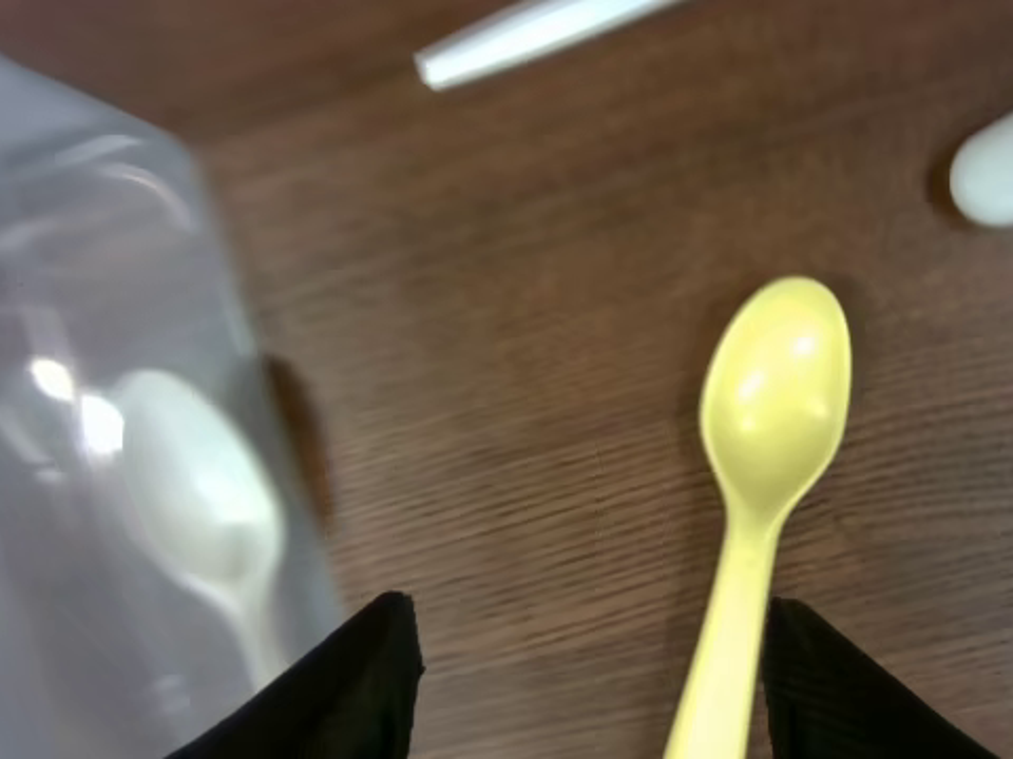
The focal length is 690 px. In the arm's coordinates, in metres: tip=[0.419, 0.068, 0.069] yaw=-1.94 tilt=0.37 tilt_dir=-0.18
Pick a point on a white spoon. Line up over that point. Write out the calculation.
White spoon: pixel (203, 517)
Where the gripper would land: (613, 491)
Offset right in the picture ≈ -0.111 m
Offset up in the picture ≈ -0.010 m
Picture right, in the arm's axes = (cos(yaw), sin(yaw)) = (cos(-1.94), sin(-1.94)) = (-0.361, -0.933)
Picture up, in the arm's axes = (-sin(yaw), cos(yaw)) = (0.933, -0.361)
Move = offset right * picture right + offset up * picture up = -0.111 * (-0.361, -0.933) + (-0.010) * (0.933, -0.361) = (0.031, 0.107) m
New position = tip + move = (0.419, 0.068) + (0.031, 0.107) = (0.450, 0.175) m
Distance to move = sqrt(0.031^2 + 0.107^2) = 0.111 m
Already lined up (within 0.02 m)? 0.111 >= 0.02, so no
